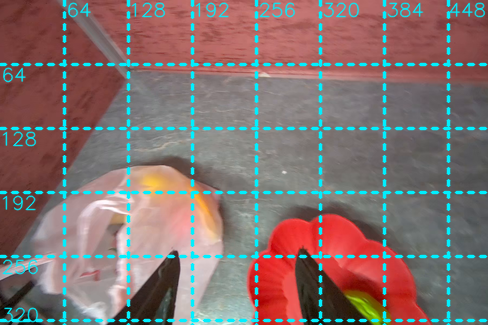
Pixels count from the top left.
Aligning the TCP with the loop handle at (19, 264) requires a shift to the left.
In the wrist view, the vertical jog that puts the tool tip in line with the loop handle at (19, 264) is 14.0cm down.
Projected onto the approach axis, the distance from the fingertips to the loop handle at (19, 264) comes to 9.7cm.
